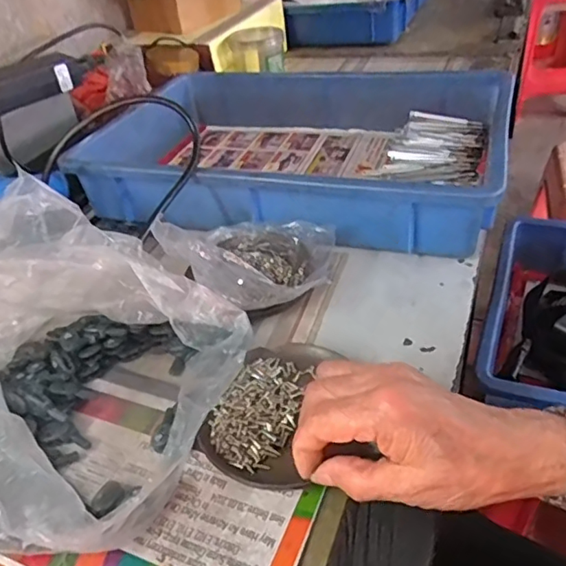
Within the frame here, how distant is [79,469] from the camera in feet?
1.157

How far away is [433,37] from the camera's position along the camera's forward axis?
1065mm

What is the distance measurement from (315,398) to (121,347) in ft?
0.643

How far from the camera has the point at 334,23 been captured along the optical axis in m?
1.037

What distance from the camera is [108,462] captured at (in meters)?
0.355

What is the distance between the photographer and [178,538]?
0.310m

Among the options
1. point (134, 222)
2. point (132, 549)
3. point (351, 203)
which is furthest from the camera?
point (134, 222)

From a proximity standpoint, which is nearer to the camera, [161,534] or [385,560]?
[385,560]

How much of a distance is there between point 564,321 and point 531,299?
79mm

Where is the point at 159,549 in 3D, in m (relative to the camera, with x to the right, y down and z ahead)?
(-0.070, 0.150, 0.306)

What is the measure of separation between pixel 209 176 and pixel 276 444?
266 mm

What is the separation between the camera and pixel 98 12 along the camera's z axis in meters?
0.868

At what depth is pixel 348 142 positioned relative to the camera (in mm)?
695

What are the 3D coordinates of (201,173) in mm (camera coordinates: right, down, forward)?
(-76, -102, 505)

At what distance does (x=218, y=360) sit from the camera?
38.3 centimetres

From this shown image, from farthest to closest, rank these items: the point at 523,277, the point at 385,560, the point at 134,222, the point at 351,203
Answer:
the point at 523,277 → the point at 134,222 → the point at 351,203 → the point at 385,560

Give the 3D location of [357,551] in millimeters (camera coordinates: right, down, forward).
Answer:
(39, 140, 283)

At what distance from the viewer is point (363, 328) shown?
43.0 cm

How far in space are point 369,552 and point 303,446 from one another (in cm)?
6.3

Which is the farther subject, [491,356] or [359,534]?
[491,356]

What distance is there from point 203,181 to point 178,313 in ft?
0.512

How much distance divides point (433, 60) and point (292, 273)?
0.654 m

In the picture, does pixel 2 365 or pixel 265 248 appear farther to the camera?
pixel 265 248
